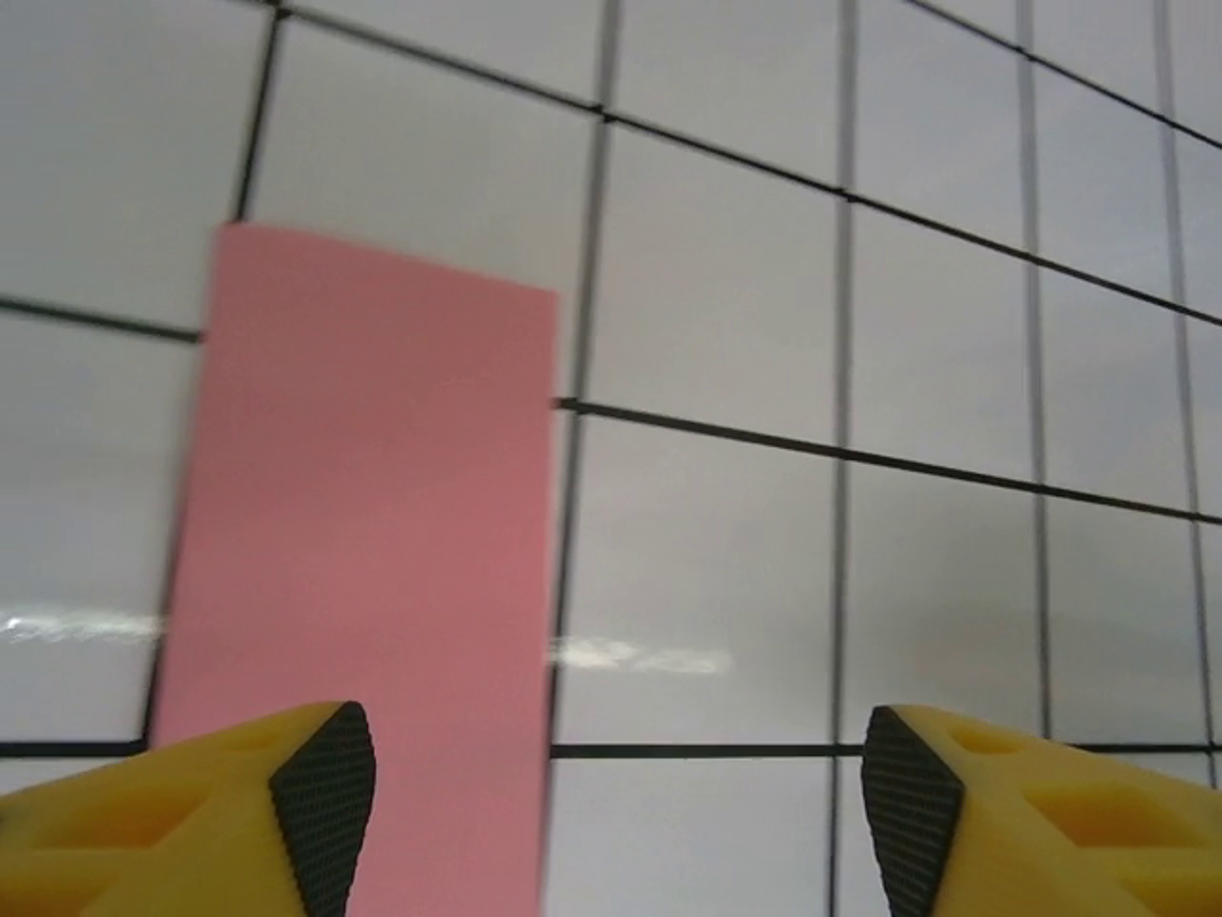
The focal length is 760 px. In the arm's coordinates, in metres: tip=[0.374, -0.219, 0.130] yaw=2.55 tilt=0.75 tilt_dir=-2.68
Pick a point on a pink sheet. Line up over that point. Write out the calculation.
Pink sheet: pixel (363, 562)
Where the gripper would land: (427, 663)
Error right in the picture ~ -0.018 m
Error up in the picture ~ 0.027 m
Picture right, in the arm's axes = (cos(yaw), sin(yaw)) = (cos(2.55), sin(2.55)) = (-0.830, 0.558)
Picture up, in the arm's axes = (-sin(yaw), cos(yaw)) = (-0.558, -0.830)
Move = error right * picture right + error up * picture up = -0.018 * (-0.830, 0.558) + 0.027 * (-0.558, -0.830) = (0.000, -0.032) m
Target = tip + move = (0.374, -0.219) + (0.000, -0.032) = (0.374, -0.251) m
Distance to move = sqrt(0.000**2 + (-0.032)**2) = 0.032 m
Lined up before moving (within 0.02 m)? 0.032 >= 0.02, so no
